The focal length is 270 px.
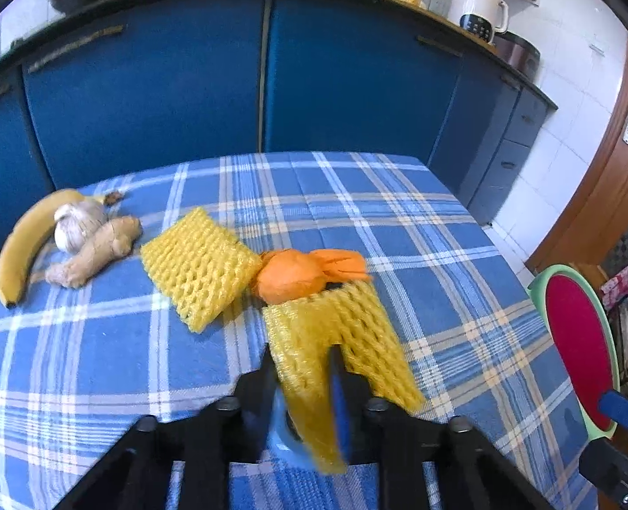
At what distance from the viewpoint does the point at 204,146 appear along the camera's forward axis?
0.401 metres

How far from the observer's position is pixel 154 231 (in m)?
0.192

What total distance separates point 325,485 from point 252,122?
1.546 ft

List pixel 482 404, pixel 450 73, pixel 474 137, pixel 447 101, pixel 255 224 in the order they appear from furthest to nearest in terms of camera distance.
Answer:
pixel 474 137
pixel 447 101
pixel 450 73
pixel 255 224
pixel 482 404

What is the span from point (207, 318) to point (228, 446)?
79 millimetres

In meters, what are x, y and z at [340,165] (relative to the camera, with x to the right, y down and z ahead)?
(0.030, -0.101, 0.295)

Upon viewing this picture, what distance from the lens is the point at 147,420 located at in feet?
0.197

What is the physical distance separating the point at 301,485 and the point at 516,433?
14.2cm

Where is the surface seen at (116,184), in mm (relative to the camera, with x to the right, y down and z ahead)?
(-216, -84, 236)

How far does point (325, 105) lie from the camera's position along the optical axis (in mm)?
444

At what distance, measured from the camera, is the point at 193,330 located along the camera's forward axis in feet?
0.422

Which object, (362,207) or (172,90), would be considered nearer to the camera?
(362,207)

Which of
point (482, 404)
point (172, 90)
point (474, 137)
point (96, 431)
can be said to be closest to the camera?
point (96, 431)

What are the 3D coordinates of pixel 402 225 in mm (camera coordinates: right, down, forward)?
(78, -27, 232)

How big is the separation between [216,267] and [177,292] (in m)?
0.028

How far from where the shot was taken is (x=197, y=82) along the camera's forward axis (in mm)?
318

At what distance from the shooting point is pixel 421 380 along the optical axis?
0.448ft

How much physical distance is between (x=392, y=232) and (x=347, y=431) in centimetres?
17.9

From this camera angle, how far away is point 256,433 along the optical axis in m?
0.065

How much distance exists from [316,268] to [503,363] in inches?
5.93

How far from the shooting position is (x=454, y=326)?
0.165 metres

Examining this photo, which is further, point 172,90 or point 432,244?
point 172,90

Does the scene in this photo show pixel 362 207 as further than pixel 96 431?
Yes
